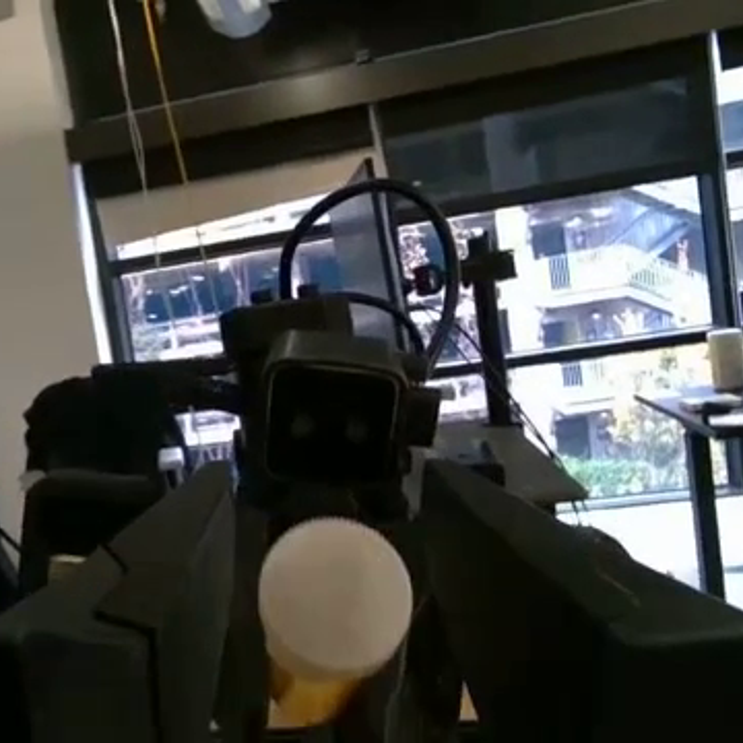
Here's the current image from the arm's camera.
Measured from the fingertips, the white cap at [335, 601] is 2.0 centimeters away.
